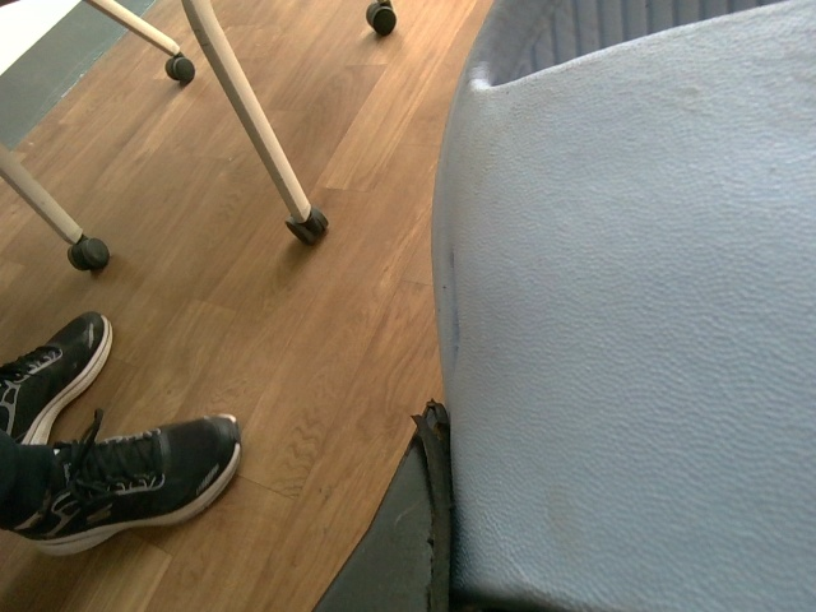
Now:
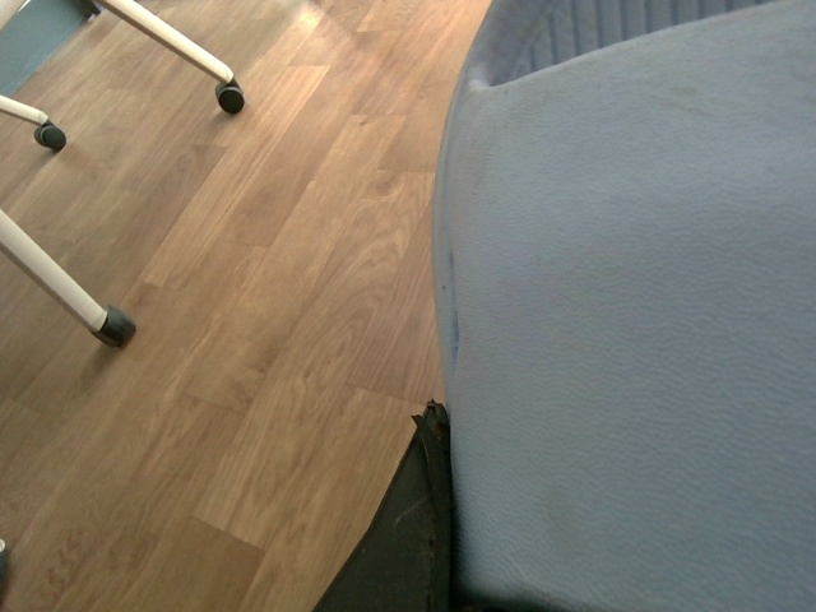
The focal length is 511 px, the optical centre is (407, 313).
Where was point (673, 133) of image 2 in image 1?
moved
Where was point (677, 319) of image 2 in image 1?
moved
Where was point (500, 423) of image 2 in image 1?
moved
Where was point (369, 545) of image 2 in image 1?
on the gripper
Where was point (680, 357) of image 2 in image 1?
moved
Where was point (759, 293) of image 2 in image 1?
moved
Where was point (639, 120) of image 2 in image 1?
moved
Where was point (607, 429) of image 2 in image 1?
moved
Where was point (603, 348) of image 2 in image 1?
moved
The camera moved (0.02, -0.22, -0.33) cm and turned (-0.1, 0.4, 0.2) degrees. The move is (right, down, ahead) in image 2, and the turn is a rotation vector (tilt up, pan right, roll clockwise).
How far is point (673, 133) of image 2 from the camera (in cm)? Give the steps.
Match in image 1: it moved, so can't triangulate
Estimated depth ~ 6.5 cm
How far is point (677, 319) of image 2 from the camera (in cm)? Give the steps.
Match in image 1: it moved, so can't triangulate
Estimated depth ~ 6.1 cm
